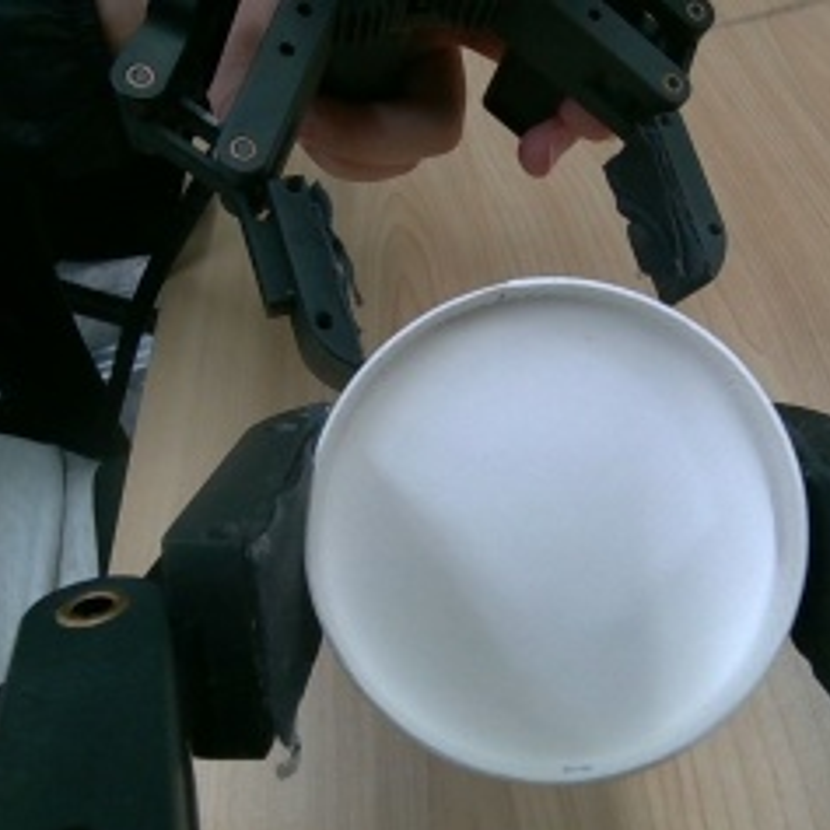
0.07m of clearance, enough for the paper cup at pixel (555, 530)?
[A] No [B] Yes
[B]

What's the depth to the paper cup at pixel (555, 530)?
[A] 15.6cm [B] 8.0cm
[B]

